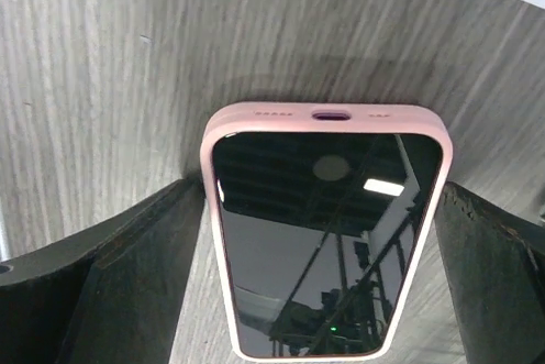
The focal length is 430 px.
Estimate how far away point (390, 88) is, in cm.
12.7
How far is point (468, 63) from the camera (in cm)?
12.3
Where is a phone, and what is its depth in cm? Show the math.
Location: (323, 191)
Edge pixels: (213, 232), (427, 232)
Size in pixels = 427 - 213 = 214 px
Physical size: about 7.2 cm
Depth = focal length * physical size / size in pixels = 430 * 7.2 / 214 = 14.5 cm
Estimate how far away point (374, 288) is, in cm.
16.8
